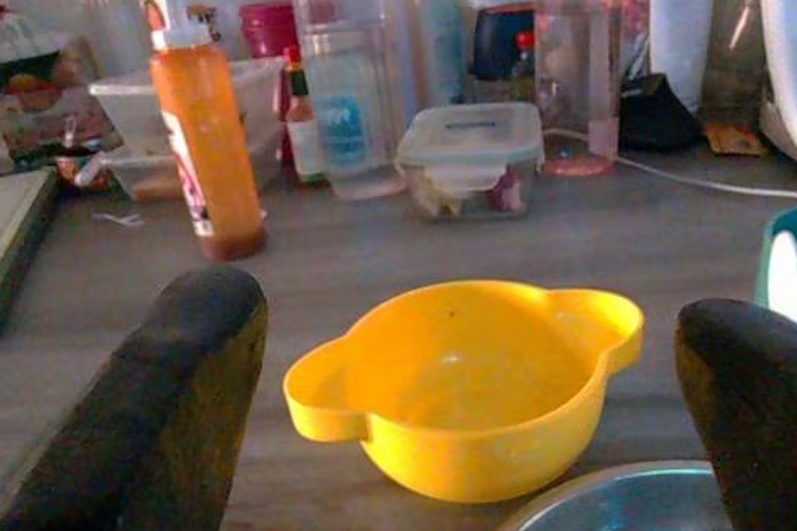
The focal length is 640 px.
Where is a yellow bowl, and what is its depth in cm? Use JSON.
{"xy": [465, 386], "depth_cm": 28.1}
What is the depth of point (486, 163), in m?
0.45
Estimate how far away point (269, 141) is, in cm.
58.4
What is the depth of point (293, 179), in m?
0.61
